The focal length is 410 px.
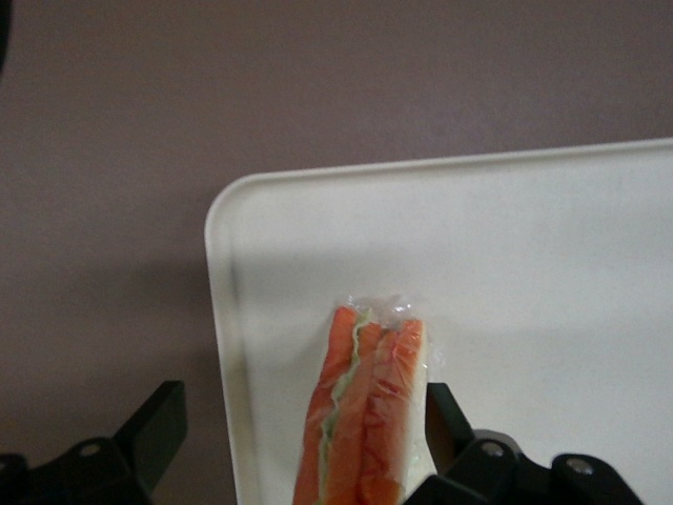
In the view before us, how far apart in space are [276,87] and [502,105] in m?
0.127

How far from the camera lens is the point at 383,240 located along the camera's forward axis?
235mm

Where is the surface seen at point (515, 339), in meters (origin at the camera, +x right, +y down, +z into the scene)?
(0.103, 0.047, 0.238)

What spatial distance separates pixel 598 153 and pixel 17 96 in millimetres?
334

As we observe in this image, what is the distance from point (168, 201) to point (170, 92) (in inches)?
2.46

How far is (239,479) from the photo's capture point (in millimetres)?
248

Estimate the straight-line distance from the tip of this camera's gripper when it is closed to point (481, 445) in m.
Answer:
0.076

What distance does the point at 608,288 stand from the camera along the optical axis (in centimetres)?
23.2

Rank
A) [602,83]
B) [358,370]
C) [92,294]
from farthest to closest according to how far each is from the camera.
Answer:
[92,294] > [602,83] > [358,370]

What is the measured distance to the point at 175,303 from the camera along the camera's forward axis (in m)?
0.247

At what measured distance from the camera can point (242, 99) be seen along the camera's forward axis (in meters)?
0.232

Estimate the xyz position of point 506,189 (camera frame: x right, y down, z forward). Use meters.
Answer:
(0.094, -0.038, 0.229)

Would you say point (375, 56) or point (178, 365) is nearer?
point (375, 56)

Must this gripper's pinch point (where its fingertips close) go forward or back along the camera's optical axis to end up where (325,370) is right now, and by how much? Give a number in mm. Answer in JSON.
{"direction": "forward", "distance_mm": 43}

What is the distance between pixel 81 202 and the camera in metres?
0.243

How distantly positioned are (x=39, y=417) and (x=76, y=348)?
0.174 feet

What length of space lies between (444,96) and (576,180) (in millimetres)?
88

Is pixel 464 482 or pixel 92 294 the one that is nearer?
pixel 464 482

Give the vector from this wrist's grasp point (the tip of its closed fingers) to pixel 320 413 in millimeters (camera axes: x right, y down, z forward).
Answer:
(4, 17, 18)

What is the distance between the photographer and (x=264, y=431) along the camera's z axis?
25.1 cm

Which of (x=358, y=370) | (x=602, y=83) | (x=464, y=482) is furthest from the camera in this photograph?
(x=602, y=83)

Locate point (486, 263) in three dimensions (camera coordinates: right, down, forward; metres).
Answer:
(0.084, 0.003, 0.234)

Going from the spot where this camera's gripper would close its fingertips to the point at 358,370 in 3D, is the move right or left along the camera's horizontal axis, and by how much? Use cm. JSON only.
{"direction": "right", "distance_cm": 2.1}

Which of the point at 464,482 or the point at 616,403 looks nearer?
the point at 464,482

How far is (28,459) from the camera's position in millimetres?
263

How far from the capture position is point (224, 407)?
253 millimetres

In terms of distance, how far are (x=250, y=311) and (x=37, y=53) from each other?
193 millimetres
